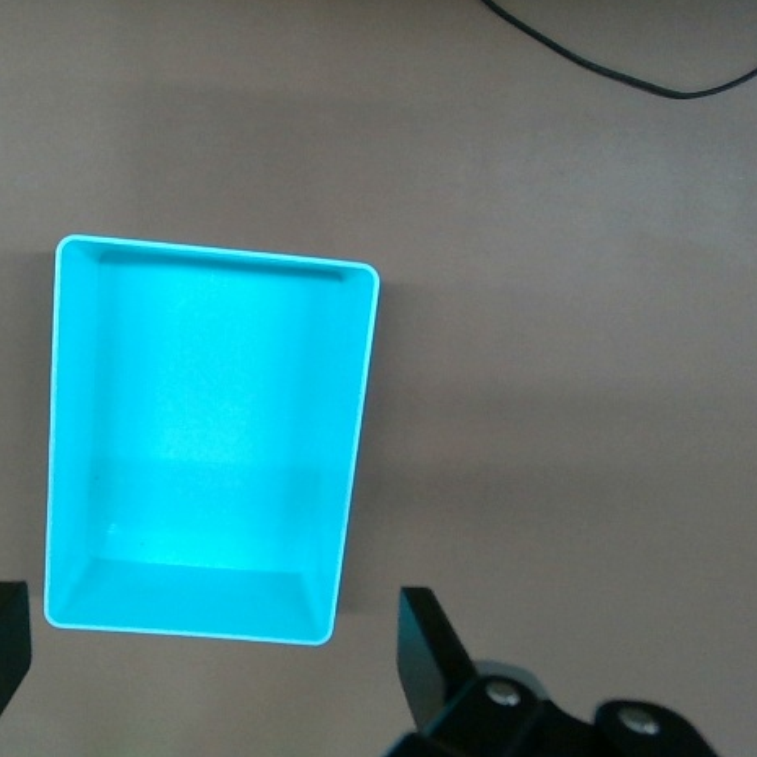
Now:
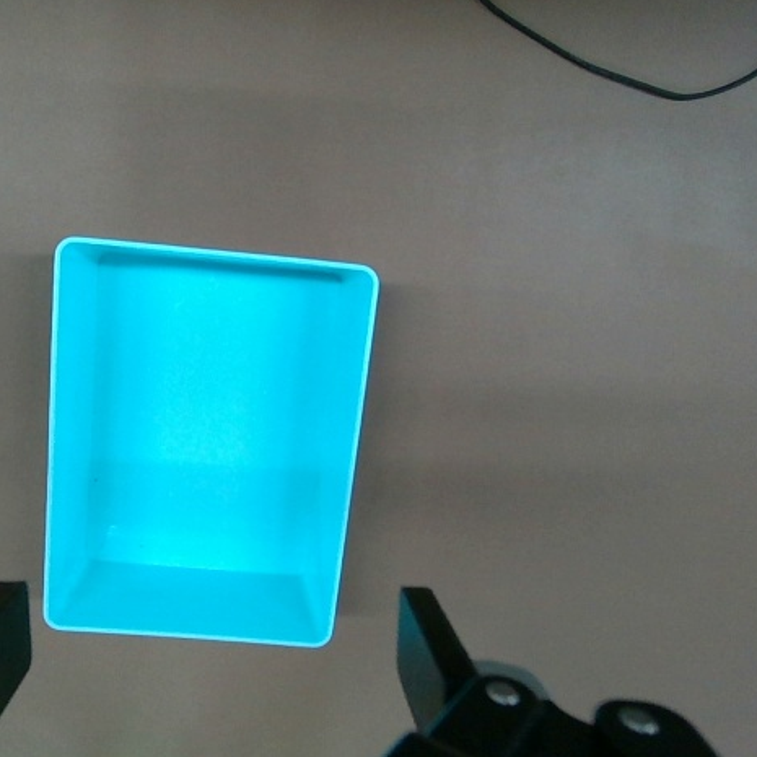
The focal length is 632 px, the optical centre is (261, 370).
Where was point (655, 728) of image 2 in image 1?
on the gripper
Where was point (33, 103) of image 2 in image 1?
[34, 101]
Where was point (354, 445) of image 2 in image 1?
[354, 443]
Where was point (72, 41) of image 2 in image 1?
[73, 40]
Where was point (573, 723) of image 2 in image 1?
on the gripper
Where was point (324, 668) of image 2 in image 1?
[325, 666]
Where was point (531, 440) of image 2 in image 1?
[531, 439]
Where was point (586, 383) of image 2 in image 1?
[587, 382]
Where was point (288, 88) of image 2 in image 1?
[289, 87]
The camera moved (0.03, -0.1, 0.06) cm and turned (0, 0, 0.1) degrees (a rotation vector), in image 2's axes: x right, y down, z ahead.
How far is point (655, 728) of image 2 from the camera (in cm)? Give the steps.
Match in image 1: it moves with the camera, so can't triangulate
Depth ≈ 9.3 cm
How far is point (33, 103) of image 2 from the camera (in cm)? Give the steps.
Match in image 1: (34, 101)
Lens distortion: small
With the camera's turn undone = (34, 101) rotated by (0, 0, -0.1) degrees = (34, 101)
Shift in y = 101 − 103 = -2 px, too small to triangulate
Depth ≈ 53.1 cm
